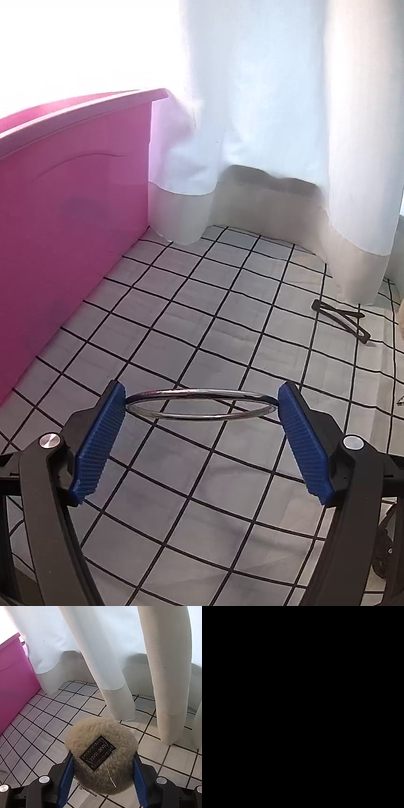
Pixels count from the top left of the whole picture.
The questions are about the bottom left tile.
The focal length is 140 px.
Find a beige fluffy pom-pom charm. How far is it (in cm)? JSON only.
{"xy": [101, 754], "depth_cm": 10.1}
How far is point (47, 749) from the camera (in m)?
0.244
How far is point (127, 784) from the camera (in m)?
0.101
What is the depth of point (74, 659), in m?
0.310
